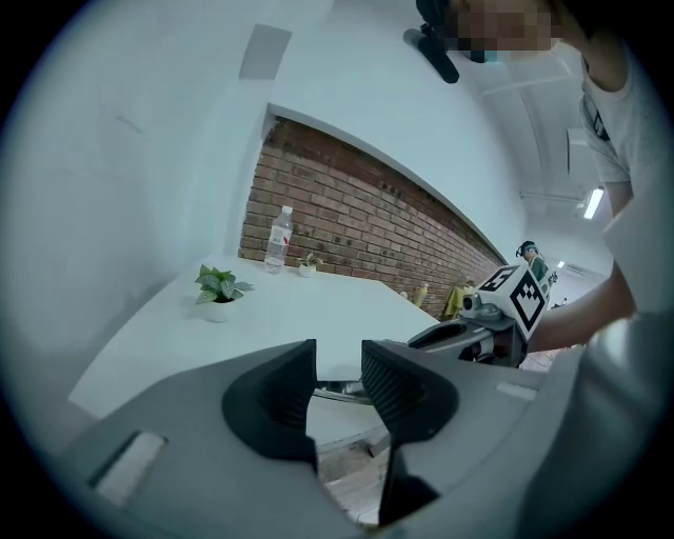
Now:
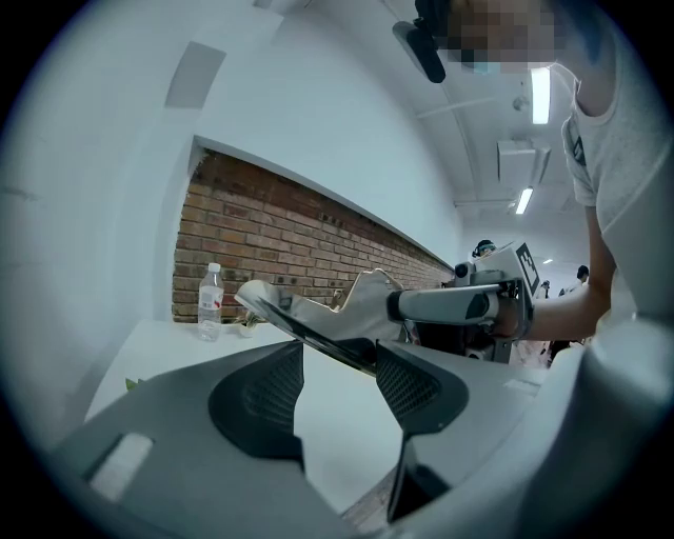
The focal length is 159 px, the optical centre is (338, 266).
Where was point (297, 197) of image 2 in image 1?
[359, 164]
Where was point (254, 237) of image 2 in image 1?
[318, 197]
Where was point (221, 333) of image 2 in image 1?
[282, 270]
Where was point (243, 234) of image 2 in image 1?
[308, 193]
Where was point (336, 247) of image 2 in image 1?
[392, 217]
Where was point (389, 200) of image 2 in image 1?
[450, 176]
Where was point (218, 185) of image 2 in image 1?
[288, 149]
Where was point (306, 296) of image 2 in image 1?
[359, 259]
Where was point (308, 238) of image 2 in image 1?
[366, 204]
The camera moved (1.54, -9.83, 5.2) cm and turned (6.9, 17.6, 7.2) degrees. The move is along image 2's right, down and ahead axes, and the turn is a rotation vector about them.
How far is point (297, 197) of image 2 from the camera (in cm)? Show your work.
Same point in image 1: (359, 164)
Lens distortion: too large to triangulate
Estimated depth ≈ 80.9 cm
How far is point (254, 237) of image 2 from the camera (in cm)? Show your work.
Same point in image 1: (318, 197)
Lens distortion: too large to triangulate
Estimated depth ≈ 69.4 cm
